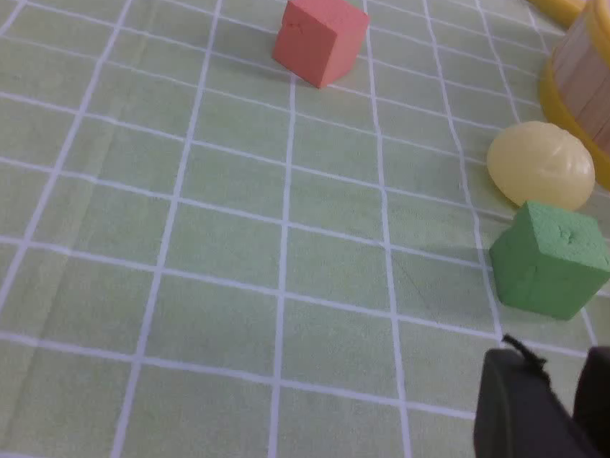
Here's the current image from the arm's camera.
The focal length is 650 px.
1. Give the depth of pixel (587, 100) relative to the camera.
38.8 centimeters
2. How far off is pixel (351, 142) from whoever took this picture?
33.9 centimeters
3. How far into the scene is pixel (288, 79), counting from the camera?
36.1 centimeters
